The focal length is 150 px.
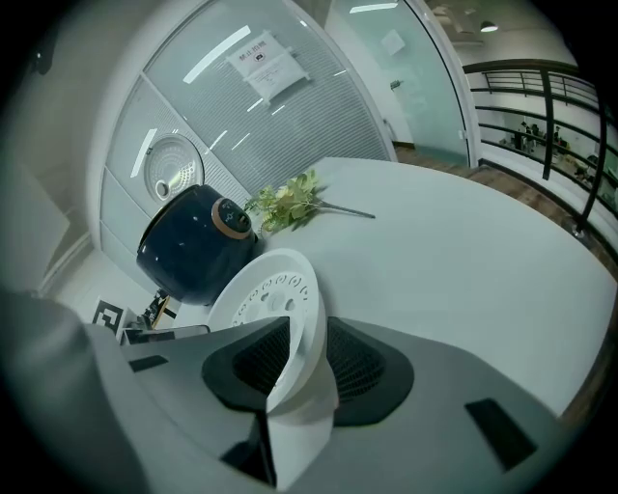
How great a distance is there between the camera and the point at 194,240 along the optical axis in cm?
23.1

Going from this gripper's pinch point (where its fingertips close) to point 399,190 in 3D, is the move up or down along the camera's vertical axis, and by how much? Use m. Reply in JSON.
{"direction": "up", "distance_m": 0.143}

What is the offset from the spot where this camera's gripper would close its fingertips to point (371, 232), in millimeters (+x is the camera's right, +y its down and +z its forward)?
(95, -72, 84)

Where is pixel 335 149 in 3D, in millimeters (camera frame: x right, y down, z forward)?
(203, -689, 915)

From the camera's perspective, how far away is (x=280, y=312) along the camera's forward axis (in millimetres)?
168

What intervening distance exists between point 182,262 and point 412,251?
357 millimetres

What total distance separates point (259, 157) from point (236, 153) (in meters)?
0.177

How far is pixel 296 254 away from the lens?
0.169 meters

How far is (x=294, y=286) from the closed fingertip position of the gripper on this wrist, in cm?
6.8

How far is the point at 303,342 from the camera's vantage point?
0.108 m

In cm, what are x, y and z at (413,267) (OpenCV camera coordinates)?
(10.5, 2.2, 12.4)

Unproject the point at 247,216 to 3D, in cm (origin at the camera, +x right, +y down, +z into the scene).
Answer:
(-15.3, -7.5, 35.6)

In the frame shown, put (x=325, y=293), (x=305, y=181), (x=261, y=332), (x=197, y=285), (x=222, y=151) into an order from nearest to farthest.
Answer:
(x=261, y=332) → (x=325, y=293) → (x=197, y=285) → (x=305, y=181) → (x=222, y=151)

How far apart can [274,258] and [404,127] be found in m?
2.628

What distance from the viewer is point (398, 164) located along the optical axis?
258 millimetres

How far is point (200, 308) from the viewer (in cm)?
38.5

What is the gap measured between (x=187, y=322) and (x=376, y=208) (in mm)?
625

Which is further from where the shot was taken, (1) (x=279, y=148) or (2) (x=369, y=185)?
(1) (x=279, y=148)

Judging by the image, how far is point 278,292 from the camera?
0.623 ft

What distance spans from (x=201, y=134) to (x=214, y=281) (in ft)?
3.816

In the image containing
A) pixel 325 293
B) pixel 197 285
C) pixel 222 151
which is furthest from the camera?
pixel 222 151

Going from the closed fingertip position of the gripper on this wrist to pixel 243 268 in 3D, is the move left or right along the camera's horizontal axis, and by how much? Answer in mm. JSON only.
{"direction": "left", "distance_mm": 96}

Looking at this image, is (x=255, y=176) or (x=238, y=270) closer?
(x=238, y=270)

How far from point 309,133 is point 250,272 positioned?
1026 millimetres

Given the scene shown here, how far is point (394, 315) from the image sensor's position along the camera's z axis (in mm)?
109

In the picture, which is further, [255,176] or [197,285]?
[255,176]

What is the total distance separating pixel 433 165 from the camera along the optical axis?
1.219 meters
